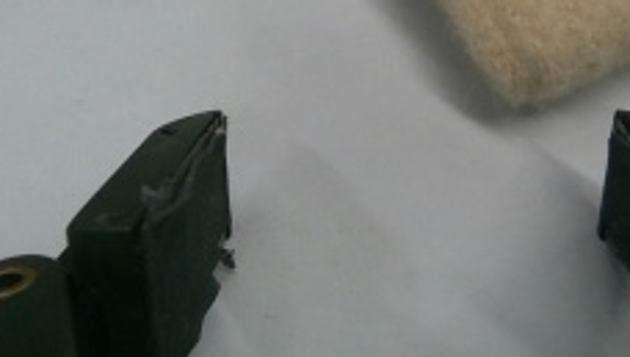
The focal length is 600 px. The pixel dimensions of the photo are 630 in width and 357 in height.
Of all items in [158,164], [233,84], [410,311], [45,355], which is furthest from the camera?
[233,84]

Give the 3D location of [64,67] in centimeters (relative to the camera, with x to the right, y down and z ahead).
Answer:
(-5.2, -2.3, 12.8)

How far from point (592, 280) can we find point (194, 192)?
6.9cm

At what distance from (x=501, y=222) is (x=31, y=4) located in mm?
111

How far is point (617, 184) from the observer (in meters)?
0.084

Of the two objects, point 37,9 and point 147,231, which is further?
point 37,9

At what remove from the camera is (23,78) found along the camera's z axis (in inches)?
5.01

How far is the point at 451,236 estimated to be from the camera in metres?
0.106

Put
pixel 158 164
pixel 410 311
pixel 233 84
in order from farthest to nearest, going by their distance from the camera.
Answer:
pixel 233 84, pixel 410 311, pixel 158 164

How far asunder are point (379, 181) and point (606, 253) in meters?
0.042

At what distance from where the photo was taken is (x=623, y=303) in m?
0.099

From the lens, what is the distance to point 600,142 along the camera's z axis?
4.36 inches

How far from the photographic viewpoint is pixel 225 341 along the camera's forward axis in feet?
0.336

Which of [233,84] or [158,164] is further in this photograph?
[233,84]

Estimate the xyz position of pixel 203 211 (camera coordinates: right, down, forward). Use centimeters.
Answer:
(-1.4, 0.4, 8.1)

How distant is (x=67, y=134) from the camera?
0.397 ft

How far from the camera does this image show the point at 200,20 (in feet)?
0.427

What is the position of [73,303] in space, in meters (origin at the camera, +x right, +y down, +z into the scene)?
(-0.024, 0.012, 0.065)

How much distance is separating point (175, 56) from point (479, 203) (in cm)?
6.9

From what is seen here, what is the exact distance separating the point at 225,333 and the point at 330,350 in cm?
1.8

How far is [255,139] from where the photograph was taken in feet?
0.384

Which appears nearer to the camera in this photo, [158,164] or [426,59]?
[158,164]

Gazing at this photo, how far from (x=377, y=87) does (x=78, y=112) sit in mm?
60
